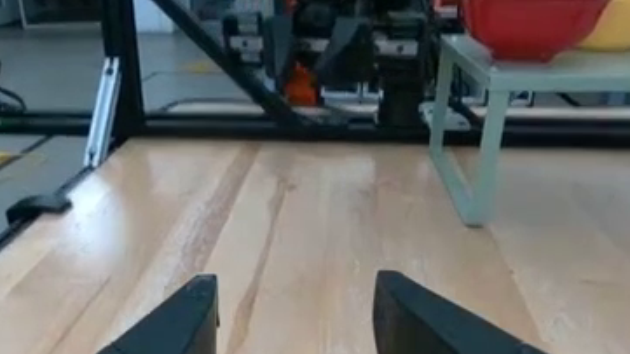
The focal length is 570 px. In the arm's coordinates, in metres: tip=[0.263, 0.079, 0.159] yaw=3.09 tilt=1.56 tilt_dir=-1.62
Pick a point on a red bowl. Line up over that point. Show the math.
Red bowl: at (526, 28)
Where the gripper would land: below the picture
Error right in the picture ≈ 0.223 m
Error up in the picture ≈ 0.380 m
Picture right, in the arm's axes = (cos(yaw), sin(yaw)) = (cos(3.09), sin(3.09)) = (-0.999, 0.052)
Picture up, in the arm's axes = (-sin(yaw), cos(yaw)) = (-0.052, -0.999)
Move = error right × picture right + error up × picture up = 0.223 × (-0.999, 0.052) + 0.380 × (-0.052, -0.999) = (-0.243, -0.368) m
New position = tip + move = (0.263, 0.079) + (-0.243, -0.368) = (0.020, -0.289) m
Distance to move = √((-0.243)² + (-0.368)²) = 0.441 m
Lined up already (within 0.02 m)? 0.441 ≥ 0.02, so no
